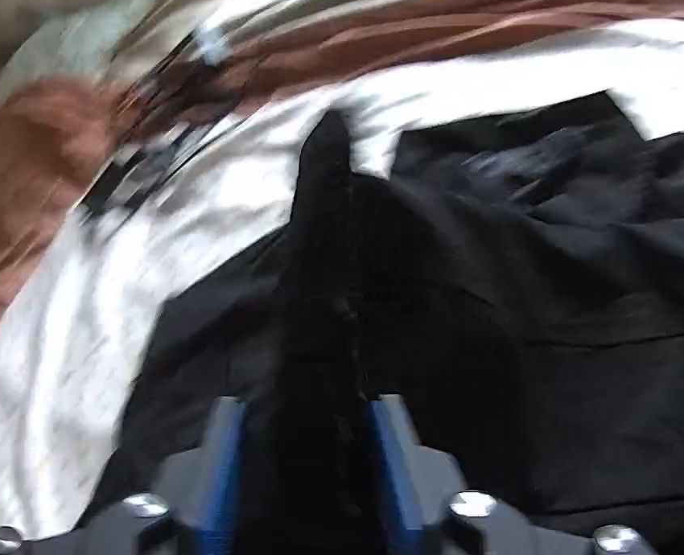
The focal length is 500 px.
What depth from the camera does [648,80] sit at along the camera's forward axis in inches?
12.91

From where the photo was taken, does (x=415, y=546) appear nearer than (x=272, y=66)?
Yes

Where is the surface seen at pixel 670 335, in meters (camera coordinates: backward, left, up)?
(-0.182, -0.145, -0.025)

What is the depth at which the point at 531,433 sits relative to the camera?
17.6 cm

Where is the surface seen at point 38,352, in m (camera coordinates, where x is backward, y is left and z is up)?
(-0.393, 0.279, -0.070)

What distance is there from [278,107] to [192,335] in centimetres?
31.5

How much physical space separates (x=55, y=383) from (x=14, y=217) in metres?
0.42

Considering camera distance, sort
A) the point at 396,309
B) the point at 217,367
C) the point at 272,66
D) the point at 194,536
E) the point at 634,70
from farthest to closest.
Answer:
the point at 272,66 → the point at 634,70 → the point at 217,367 → the point at 396,309 → the point at 194,536

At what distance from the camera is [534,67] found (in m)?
0.40

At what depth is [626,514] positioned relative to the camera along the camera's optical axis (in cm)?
13.8

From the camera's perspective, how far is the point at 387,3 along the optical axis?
0.54 m

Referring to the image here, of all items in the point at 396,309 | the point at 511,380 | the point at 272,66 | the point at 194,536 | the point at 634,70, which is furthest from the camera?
the point at 272,66

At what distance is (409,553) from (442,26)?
522 mm

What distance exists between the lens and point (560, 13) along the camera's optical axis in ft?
1.37

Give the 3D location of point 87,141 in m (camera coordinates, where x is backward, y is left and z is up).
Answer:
(-0.668, 0.387, 0.211)

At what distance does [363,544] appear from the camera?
0.17 m

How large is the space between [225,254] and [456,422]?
0.26 metres

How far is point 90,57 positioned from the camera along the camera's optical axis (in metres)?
0.73

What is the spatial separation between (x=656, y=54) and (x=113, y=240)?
0.56 metres

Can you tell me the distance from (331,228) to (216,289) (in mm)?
196

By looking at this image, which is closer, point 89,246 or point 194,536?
point 194,536

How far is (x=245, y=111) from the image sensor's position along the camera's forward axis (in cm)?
56.4

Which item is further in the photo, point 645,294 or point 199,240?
point 199,240
